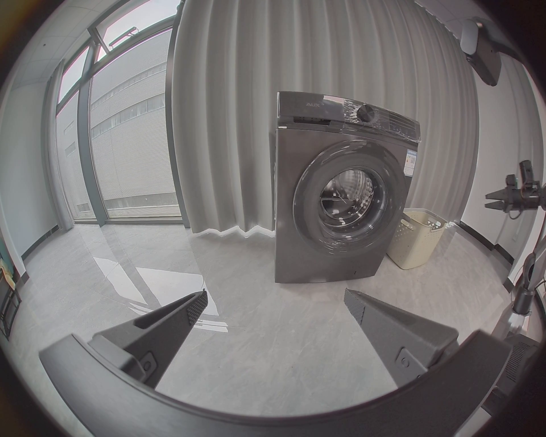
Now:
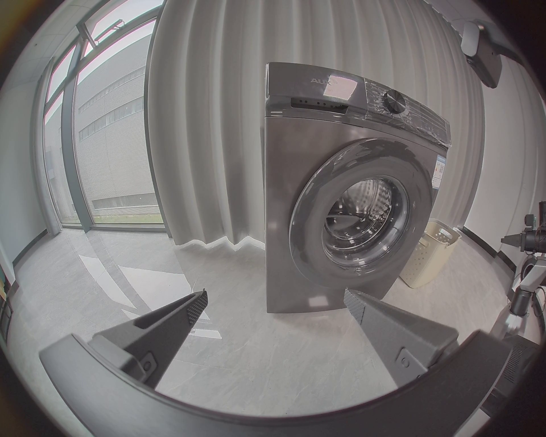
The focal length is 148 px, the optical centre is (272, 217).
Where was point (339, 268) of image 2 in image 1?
[332, 239]
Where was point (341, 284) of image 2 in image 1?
[336, 257]
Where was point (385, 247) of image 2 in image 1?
[370, 225]
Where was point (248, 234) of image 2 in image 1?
[257, 223]
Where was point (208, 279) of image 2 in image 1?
[224, 259]
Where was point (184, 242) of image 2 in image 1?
[200, 230]
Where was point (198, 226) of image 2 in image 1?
[213, 217]
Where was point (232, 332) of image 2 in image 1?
[246, 299]
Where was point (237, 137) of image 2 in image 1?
[249, 140]
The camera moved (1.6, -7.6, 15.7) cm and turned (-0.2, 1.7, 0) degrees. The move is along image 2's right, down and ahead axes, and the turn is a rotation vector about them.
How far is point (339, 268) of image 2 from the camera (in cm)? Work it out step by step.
Match in image 1: (332, 239)
Lens distortion: too large to triangulate
Depth by eye ≈ 45.1 cm
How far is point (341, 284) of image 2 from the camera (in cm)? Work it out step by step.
Match in image 1: (336, 257)
Lens distortion: too large to triangulate
Depth by eye ≈ 48.8 cm
